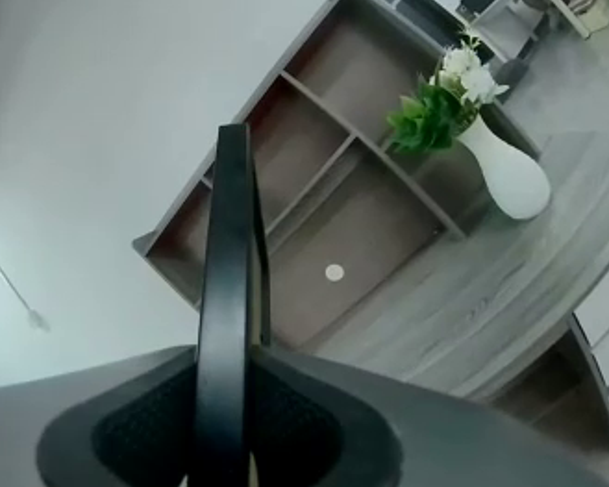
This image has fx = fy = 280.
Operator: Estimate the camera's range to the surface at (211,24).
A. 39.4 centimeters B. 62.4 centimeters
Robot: B.
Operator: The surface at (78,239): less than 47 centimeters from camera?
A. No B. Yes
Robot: A.
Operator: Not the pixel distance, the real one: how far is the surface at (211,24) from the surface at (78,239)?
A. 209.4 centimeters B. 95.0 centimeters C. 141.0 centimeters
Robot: B.
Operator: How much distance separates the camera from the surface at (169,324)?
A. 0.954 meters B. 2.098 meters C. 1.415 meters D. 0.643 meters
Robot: A.
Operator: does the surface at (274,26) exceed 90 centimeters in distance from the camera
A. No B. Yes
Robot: A.
